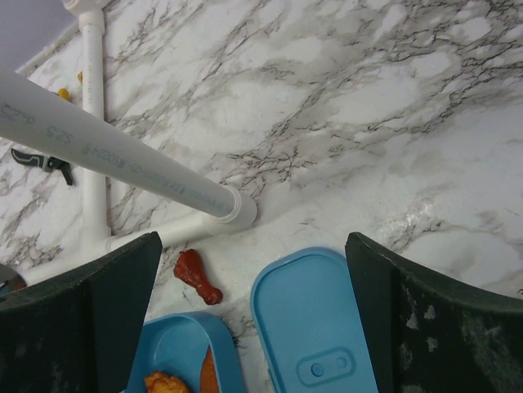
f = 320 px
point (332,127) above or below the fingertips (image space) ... Above
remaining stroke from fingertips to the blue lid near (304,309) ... 1 inch
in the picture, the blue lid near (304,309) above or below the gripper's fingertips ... Below
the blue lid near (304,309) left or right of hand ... Right
